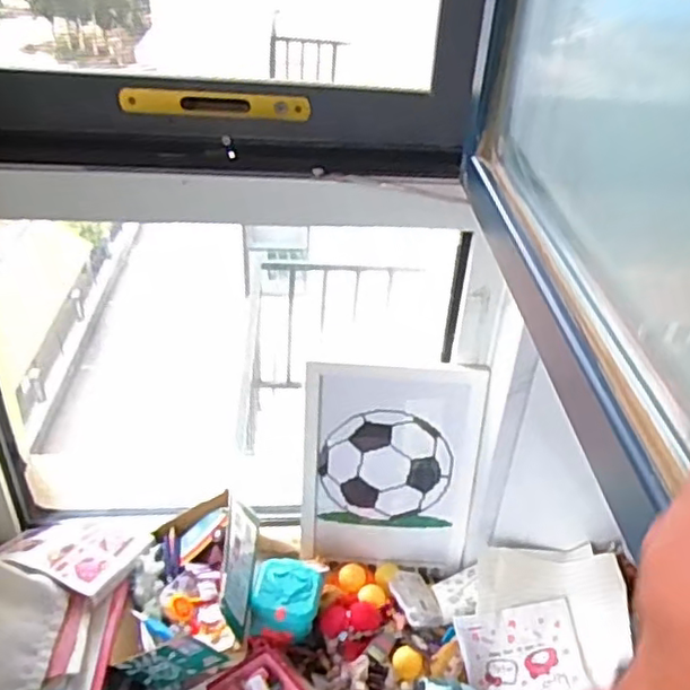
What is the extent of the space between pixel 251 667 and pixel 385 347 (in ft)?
5.395

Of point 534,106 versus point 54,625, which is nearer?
point 534,106

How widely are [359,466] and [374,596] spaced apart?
6.80 inches

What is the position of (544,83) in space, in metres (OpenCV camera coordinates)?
(0.176, -0.229, 0.638)

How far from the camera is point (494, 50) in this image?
2.059 ft

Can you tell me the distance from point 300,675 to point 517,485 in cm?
35.7

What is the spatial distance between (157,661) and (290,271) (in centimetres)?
164.7

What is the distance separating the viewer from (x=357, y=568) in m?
0.979

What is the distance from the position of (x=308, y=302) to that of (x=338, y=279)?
0.125 m

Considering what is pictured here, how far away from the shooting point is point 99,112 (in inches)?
30.21

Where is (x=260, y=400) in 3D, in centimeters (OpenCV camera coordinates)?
(-29.3, 19.6, 250.8)

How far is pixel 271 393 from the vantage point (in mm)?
2494

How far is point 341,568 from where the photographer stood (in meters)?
0.981

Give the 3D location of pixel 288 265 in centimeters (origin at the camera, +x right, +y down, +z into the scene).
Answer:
(-18.0, -25.2, 235.1)

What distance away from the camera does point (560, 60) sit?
0.628 metres

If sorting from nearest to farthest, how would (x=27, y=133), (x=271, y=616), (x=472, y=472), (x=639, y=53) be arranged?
(x=639, y=53), (x=27, y=133), (x=271, y=616), (x=472, y=472)

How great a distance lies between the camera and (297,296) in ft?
7.861

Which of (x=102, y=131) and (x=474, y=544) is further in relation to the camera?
(x=474, y=544)

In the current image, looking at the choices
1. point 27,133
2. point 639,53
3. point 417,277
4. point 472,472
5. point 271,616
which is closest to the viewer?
point 639,53

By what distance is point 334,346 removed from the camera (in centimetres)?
239.5

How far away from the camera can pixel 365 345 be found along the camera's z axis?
240.4 cm

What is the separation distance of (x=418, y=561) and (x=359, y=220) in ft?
1.596

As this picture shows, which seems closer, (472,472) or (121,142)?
(121,142)
